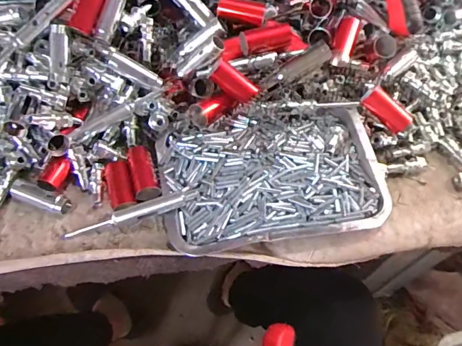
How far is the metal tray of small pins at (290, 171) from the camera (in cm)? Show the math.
Edge pixels: (162, 191), (376, 157)
Actual size ≈ 25.3 cm
Size in the image = √((376 − 162)² + (191 − 157)²) = 217 px
Focal length ≈ 410 px
Depth = focal length × actual size / size in the image = 410 × 25.3 / 217 = 47.8 cm
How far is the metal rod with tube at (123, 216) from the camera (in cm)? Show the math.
Edge pixels: (63, 236), (199, 193)
Actual size ≈ 16.2 cm
Size in the image = √((199 − 63)² + (236 − 193)²) = 143 px
Depth = focal length × actual size / size in the image = 410 × 16.2 / 143 = 46.4 cm
